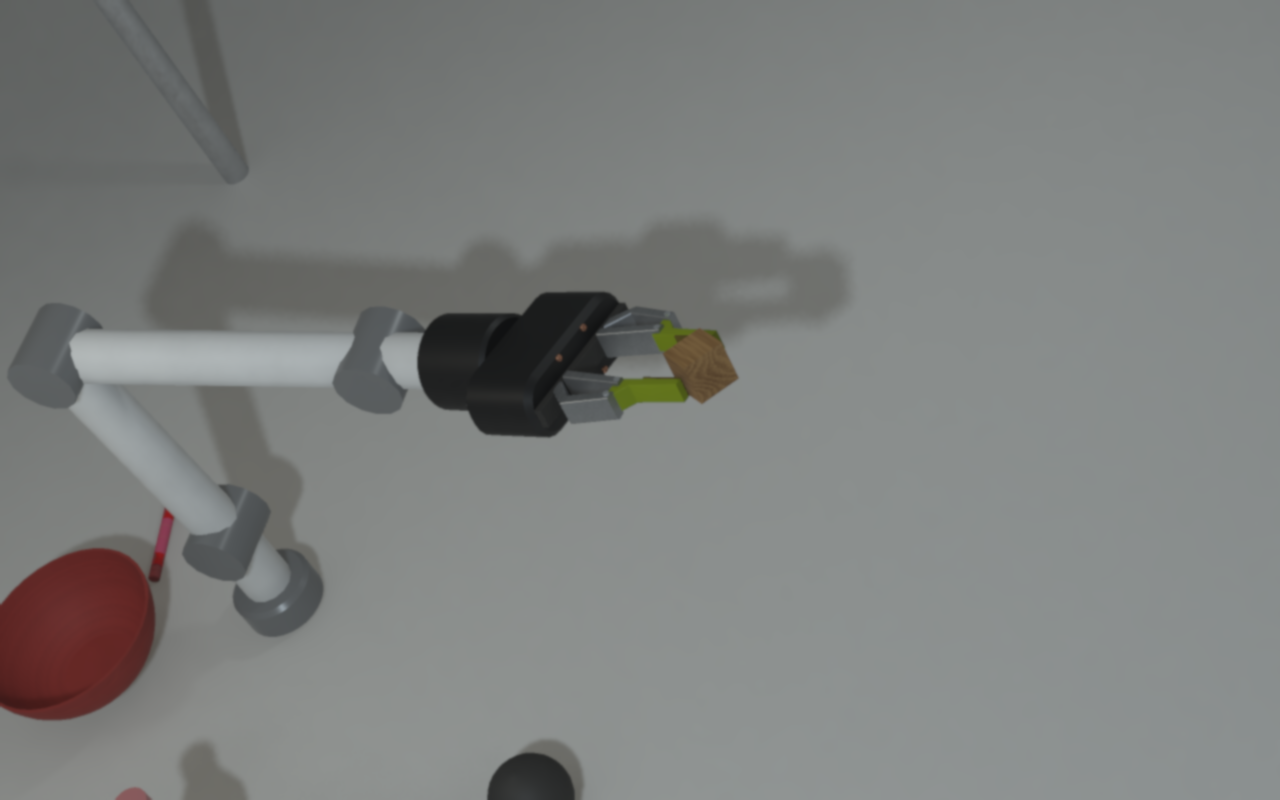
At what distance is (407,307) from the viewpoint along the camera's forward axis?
7.708ft

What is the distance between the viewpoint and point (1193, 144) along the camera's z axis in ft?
6.882

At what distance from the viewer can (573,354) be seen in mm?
1765

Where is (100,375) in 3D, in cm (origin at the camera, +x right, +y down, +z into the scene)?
(-41.2, -1.9, 191.1)

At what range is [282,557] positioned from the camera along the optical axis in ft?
7.071

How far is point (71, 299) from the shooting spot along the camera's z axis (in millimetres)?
2555

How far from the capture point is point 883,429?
2033mm

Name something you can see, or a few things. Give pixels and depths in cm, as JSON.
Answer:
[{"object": "block", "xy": [701, 365], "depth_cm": 168.6}]

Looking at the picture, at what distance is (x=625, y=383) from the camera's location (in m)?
1.712

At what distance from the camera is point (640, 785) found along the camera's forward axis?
6.251 feet

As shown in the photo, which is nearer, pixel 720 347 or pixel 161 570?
pixel 720 347

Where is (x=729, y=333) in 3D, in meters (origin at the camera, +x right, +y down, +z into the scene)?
(0.078, -0.058, 2.167)

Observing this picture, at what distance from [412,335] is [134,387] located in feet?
2.139

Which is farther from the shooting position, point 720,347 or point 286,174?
point 286,174

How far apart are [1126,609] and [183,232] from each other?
113.9 cm

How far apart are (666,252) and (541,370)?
1.772 feet

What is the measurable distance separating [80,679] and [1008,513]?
838 mm

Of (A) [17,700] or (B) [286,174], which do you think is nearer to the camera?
(A) [17,700]
